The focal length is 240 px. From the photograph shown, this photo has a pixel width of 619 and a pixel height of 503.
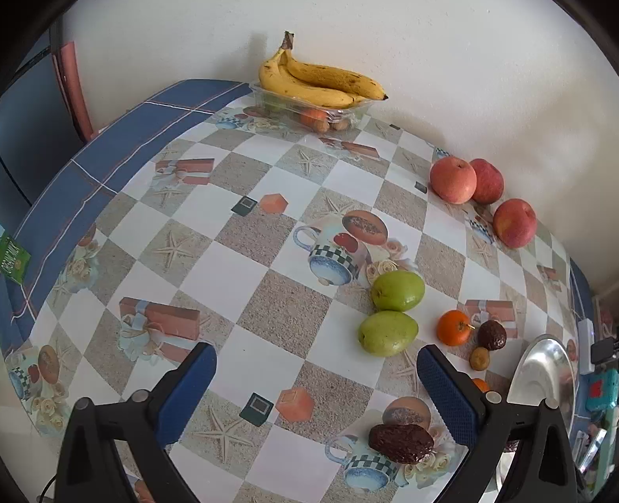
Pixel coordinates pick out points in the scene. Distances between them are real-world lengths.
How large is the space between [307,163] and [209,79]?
43.1cm

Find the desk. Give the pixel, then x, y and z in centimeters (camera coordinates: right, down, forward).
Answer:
[240, 241], at (-6.7, -1.1, 22.8)

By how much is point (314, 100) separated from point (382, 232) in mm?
213

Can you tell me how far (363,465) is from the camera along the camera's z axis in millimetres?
135

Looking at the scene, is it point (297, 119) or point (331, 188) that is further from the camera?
point (297, 119)

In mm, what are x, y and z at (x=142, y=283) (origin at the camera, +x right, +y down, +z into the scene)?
(-161, 27, 191)

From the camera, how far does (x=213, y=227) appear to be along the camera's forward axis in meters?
0.232

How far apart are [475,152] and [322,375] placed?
45.7cm

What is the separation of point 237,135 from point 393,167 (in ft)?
0.757

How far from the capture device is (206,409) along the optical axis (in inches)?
5.79

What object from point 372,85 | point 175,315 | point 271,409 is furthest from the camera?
point 372,85

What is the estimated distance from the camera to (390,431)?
14.0 centimetres

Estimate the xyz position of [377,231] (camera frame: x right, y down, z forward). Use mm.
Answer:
(73, -22, 253)

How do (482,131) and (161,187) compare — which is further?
(482,131)

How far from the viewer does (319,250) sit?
234 millimetres

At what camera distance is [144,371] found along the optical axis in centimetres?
15.2

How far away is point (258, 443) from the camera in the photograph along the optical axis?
0.139m

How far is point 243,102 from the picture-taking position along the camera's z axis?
0.377 meters
